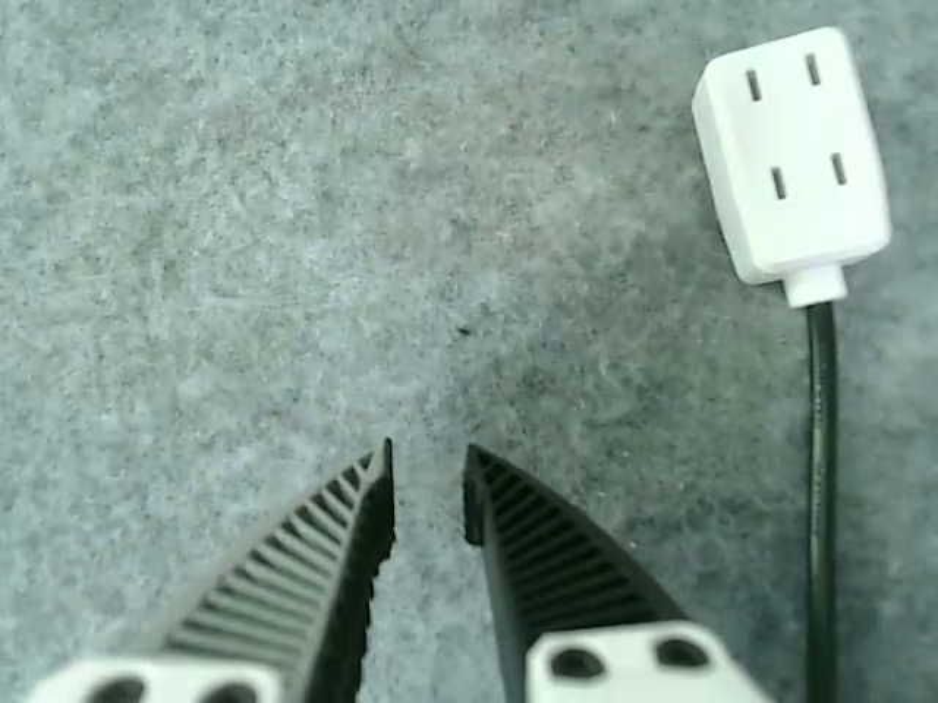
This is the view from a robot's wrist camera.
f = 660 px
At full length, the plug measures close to fifty-six millimetres.
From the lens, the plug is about one hundred thirty-eight millimetres away.
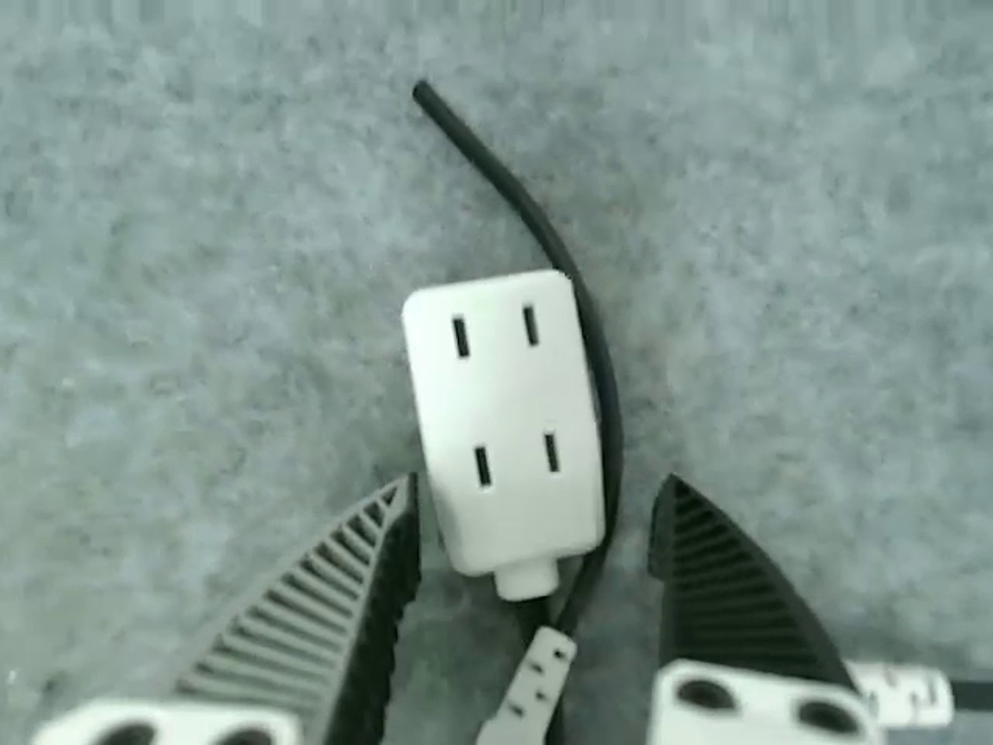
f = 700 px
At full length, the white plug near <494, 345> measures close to fifty-six millimetres.
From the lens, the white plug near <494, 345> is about one hundred seventeen millimetres away.
